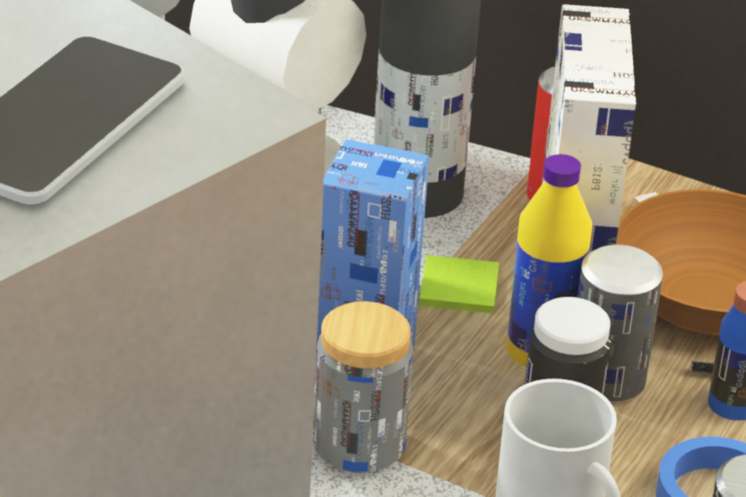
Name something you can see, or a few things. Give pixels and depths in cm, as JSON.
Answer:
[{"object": "box", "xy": [372, 230], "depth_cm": 177.5}, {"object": "jar", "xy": [362, 387], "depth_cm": 172.7}]

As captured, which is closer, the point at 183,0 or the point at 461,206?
the point at 461,206

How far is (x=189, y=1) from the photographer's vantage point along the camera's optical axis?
2.618 meters

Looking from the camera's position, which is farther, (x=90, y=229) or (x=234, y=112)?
(x=234, y=112)

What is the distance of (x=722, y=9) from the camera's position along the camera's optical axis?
2.353 m

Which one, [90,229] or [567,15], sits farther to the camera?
[567,15]

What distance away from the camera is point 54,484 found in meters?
1.260

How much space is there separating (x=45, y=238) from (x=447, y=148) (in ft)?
2.933

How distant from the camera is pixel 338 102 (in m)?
2.612

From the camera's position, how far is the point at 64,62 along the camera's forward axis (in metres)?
1.313

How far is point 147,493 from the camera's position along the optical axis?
4.361 feet

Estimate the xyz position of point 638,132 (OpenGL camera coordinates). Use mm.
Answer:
(294, 129, -2475)

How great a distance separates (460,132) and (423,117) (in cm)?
4.6

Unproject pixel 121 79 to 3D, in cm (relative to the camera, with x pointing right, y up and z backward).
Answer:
(-14.6, 9.8, -130.0)

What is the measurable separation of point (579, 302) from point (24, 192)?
702 millimetres

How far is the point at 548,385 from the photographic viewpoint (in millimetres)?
1714

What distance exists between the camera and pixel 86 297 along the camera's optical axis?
120.7cm

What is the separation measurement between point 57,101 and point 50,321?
0.149 m
